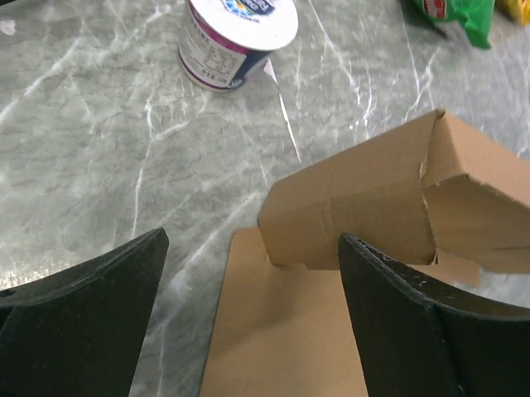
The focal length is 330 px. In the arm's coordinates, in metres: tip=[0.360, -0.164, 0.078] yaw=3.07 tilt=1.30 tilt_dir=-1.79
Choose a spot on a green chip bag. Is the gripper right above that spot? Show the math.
Green chip bag: pixel (474, 14)
Spot straight below the gripper: (208, 262)
Gap right in the image ≈ 0.284 m
Gap up in the image ≈ 0.310 m
Image right, in the arm's axes = (cos(yaw), sin(yaw)) = (cos(3.07), sin(3.07)) = (-0.997, 0.072)
Image up, in the arm's axes = (-sin(yaw), cos(yaw)) = (-0.072, -0.997)
Move = gap right * image right + gap up * image up = 0.284 * (-0.997, 0.072) + 0.310 * (-0.072, -0.997) = (-0.305, -0.289) m
Goal = tip + move = (0.360, -0.164) + (-0.305, -0.289) = (0.055, -0.453) m
Distance to move = sqrt((-0.305)^2 + (-0.289)^2) = 0.420 m
Lined up (within 0.02 m)? 0.420 >= 0.02, so no
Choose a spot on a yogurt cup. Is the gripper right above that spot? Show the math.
Yogurt cup: pixel (228, 36)
Spot straight below the gripper: (208, 262)
Gap right in the image ≈ -0.019 m, after correcting for the viewing angle (in raw pixels, the point is right of the landing spot)
Gap up in the image ≈ 0.111 m
Image right, in the arm's axes = (cos(yaw), sin(yaw)) = (cos(3.07), sin(3.07)) = (-0.997, 0.072)
Image up, in the arm's axes = (-sin(yaw), cos(yaw)) = (-0.072, -0.997)
Move = gap right * image right + gap up * image up = -0.019 * (-0.997, 0.072) + 0.111 * (-0.072, -0.997) = (0.011, -0.112) m
Goal = tip + move = (0.360, -0.164) + (0.011, -0.112) = (0.371, -0.276) m
Distance to move = sqrt(0.011^2 + (-0.112)^2) = 0.113 m
Lined up (within 0.02 m)? 0.113 >= 0.02, so no
